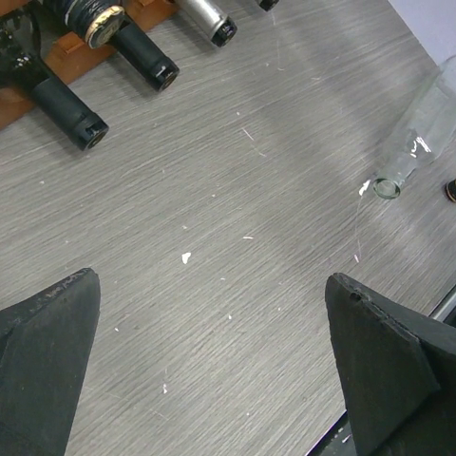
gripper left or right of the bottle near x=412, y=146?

Left

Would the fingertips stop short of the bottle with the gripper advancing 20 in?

No

